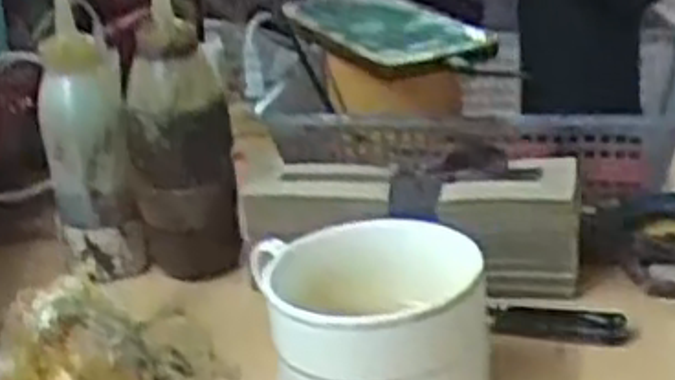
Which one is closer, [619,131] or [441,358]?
[441,358]

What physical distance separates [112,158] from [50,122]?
0.116 feet

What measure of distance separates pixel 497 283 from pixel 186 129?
0.165 metres

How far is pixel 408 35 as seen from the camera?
654mm

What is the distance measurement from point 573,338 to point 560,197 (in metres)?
0.065

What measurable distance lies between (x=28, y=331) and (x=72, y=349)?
0.057 feet

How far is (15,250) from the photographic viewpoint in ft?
2.080

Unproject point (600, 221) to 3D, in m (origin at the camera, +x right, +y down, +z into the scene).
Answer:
(0.137, 0.016, 0.580)

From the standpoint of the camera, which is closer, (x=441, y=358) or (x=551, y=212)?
(x=441, y=358)

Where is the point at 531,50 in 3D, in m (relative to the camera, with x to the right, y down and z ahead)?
(0.140, -0.101, 0.813)

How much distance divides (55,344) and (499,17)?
4.634 ft

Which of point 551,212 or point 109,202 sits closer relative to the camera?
point 551,212

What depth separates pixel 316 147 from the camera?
615 millimetres

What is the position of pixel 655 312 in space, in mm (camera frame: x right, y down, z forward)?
(143, 55, 501)

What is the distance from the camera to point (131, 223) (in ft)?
1.873

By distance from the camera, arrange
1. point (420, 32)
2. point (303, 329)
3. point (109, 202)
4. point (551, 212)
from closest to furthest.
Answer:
point (303, 329) → point (551, 212) → point (109, 202) → point (420, 32)

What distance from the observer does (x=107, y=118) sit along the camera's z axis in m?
0.544

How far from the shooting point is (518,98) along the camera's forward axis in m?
0.579

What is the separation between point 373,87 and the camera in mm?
637

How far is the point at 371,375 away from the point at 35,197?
28.7 cm

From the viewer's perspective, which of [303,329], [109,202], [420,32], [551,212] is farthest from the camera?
[420,32]

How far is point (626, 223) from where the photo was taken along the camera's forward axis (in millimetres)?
571

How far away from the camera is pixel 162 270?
0.580 meters
